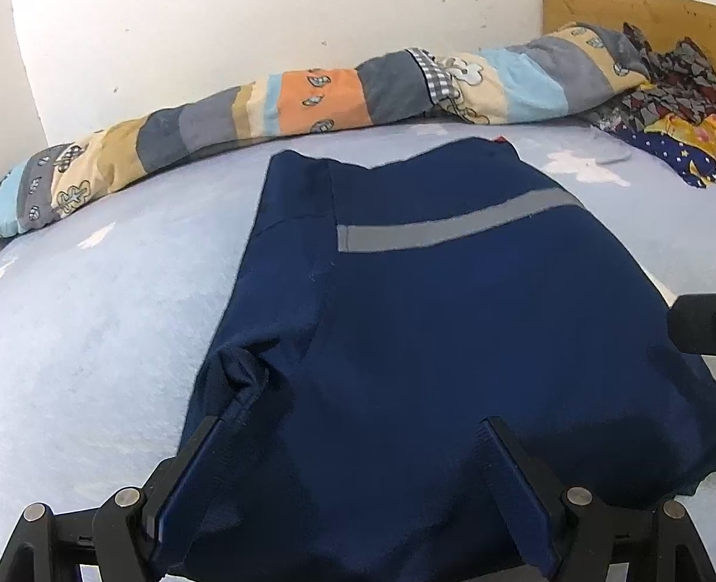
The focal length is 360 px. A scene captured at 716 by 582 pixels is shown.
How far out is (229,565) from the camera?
0.316 feet

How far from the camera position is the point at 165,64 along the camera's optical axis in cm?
93.9

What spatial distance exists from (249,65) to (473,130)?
83.2 centimetres

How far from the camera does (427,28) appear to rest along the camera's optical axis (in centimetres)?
101.8

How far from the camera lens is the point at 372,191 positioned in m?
0.283

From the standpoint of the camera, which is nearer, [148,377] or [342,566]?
[342,566]

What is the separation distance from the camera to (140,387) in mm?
214

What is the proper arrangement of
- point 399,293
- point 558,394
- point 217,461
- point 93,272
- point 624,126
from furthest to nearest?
point 624,126 > point 93,272 > point 399,293 > point 558,394 > point 217,461

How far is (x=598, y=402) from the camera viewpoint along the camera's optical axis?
119 millimetres

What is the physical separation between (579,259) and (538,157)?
0.357 meters

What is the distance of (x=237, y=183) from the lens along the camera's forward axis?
51.8 cm

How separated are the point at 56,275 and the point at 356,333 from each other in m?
0.499

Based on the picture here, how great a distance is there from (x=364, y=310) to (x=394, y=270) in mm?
35

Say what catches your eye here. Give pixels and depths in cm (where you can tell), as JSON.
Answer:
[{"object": "wooden headboard", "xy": [712, 50]}, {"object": "light-blue bed", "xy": [61, 329], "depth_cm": 28.6}]

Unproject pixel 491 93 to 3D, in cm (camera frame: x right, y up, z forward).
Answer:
(26.2, 39.6, 61.4)

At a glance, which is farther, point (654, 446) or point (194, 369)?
point (194, 369)

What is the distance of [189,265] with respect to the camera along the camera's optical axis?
0.334m

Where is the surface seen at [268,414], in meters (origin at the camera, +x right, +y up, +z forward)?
(-0.038, -0.051, 0.143)
